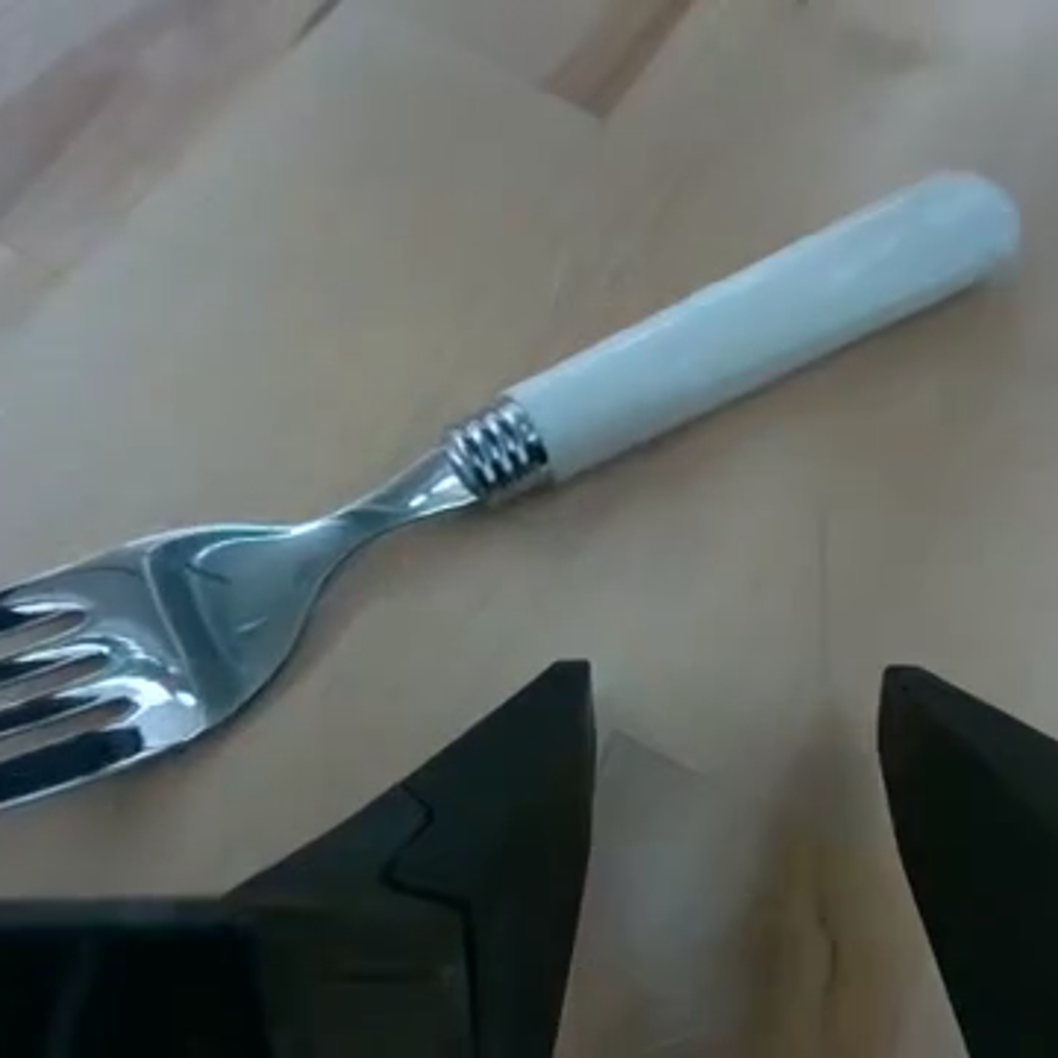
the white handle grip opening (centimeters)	1.5
